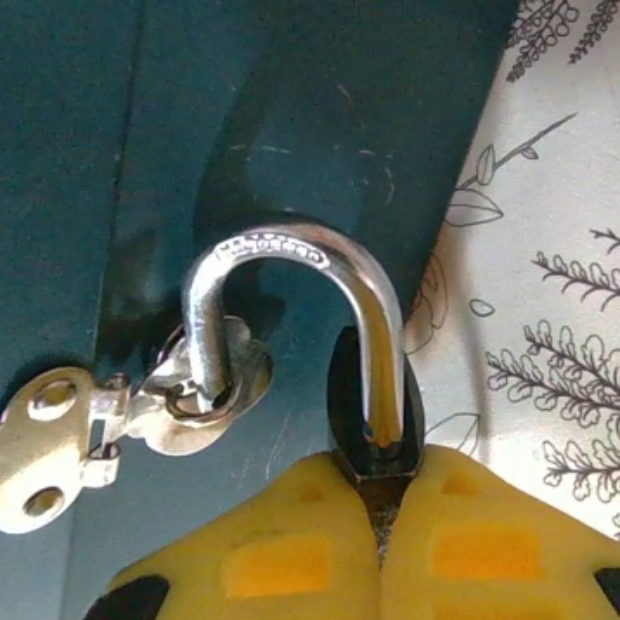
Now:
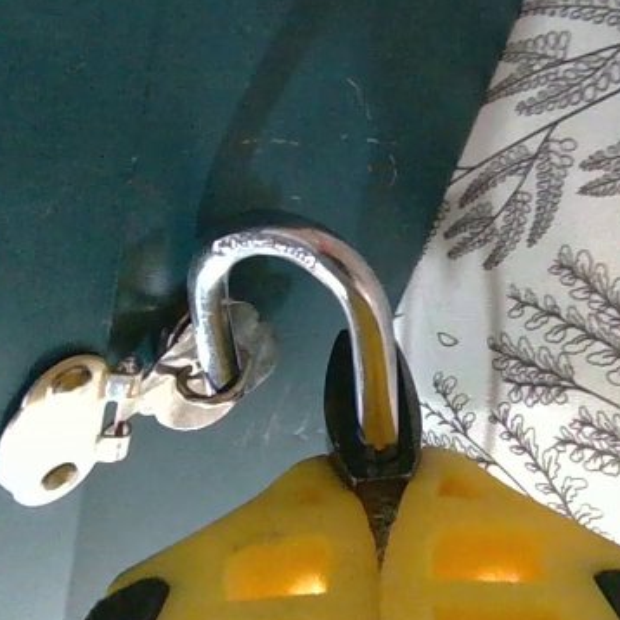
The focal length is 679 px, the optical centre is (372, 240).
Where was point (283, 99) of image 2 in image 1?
moved
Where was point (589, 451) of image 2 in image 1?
out of view
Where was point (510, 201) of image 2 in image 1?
out of view
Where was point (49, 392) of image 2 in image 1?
moved
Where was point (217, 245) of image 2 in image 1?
moved
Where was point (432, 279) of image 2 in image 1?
out of view
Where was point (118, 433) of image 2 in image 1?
moved
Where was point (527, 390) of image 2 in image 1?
out of view
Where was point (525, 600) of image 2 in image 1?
on the gripper
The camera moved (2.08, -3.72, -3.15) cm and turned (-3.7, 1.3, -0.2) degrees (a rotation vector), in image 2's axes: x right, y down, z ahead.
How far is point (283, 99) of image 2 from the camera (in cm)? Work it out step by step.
Same point in image 1: it moved, so can't triangulate
Estimated depth ≈ 7.6 cm
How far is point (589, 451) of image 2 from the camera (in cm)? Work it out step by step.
Same point in image 1: out of view, so can't triangulate
Estimated depth ≈ 10.3 cm
